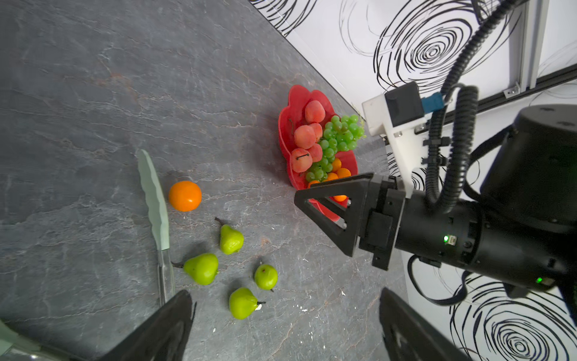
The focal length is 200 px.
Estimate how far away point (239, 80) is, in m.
0.34
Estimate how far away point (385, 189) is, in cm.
17.3
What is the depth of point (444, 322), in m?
0.64
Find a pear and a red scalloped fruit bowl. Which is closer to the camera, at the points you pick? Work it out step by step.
Pear: pixel (243, 302), depth ≈ 23.6 cm
Red scalloped fruit bowl: pixel (295, 109), depth ≈ 40.1 cm
Comparison: 23.6 < 40.1
Closer to the camera: pear
